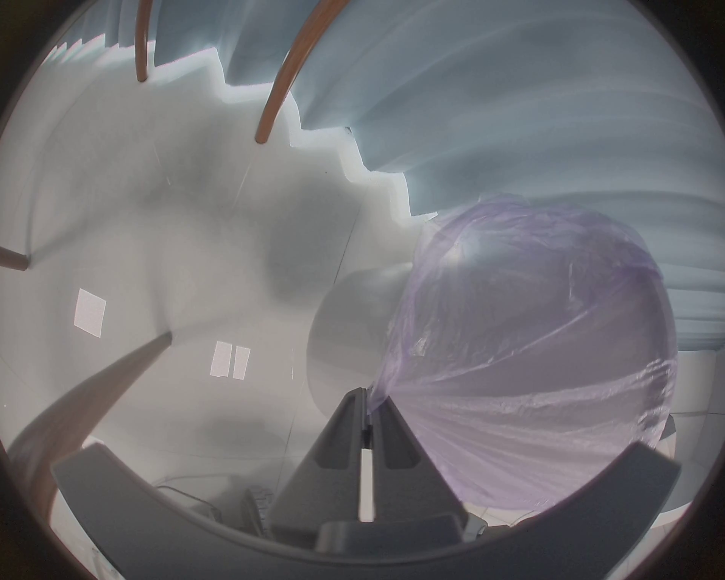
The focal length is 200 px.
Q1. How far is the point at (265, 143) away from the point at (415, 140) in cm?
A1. 31.3

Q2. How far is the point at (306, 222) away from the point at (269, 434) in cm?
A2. 47.2

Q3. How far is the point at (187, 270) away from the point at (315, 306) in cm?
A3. 25.9

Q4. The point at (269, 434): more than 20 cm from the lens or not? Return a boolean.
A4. True

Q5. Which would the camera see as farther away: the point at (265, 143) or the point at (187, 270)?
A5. point at (265, 143)

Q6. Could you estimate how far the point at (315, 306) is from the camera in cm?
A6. 42.1

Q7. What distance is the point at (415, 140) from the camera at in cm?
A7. 33.0

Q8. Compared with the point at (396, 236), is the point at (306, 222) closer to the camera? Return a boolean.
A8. True

